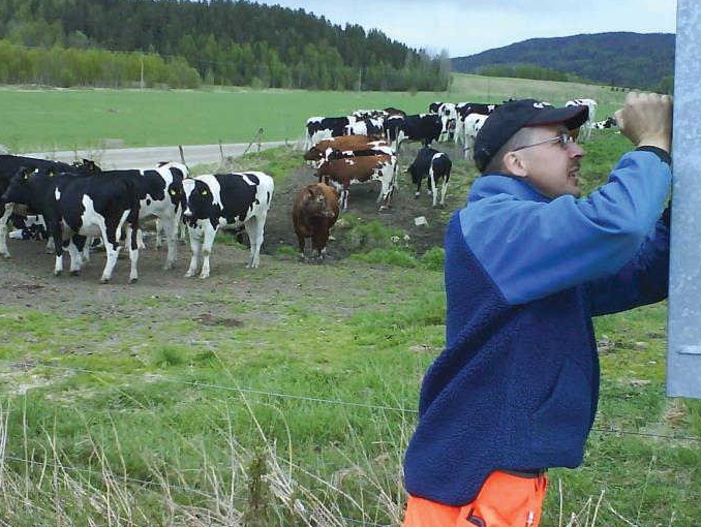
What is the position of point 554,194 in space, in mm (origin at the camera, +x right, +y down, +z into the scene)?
(583, -196, 2827)

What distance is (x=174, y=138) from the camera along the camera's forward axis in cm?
4785

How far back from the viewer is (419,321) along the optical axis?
414 inches

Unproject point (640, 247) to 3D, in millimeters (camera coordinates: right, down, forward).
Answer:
(761, -41, 2605)

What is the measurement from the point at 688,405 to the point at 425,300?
595 cm

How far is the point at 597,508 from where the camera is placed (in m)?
4.08

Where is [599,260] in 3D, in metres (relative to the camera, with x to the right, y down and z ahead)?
(0.61, -0.01, 2.45)

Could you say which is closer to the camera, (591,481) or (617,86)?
(591,481)

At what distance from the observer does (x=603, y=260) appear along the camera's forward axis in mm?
2451

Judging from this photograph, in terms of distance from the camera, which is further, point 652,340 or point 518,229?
point 652,340

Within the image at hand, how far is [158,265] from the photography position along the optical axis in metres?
16.9

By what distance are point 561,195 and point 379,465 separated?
99.7 inches

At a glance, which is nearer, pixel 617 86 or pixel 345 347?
pixel 345 347

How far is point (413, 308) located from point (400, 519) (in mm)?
7276

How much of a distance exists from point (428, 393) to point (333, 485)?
197 cm

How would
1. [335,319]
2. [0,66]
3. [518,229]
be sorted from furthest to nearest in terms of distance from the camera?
[0,66] → [335,319] → [518,229]

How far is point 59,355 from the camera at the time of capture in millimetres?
8830

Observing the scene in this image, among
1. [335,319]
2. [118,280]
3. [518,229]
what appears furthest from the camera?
[118,280]

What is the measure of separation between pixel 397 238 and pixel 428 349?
11.3 m

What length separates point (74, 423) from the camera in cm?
633

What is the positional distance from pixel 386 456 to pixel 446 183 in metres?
18.7

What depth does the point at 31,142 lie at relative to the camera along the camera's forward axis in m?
36.9

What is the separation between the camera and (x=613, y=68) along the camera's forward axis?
6405cm
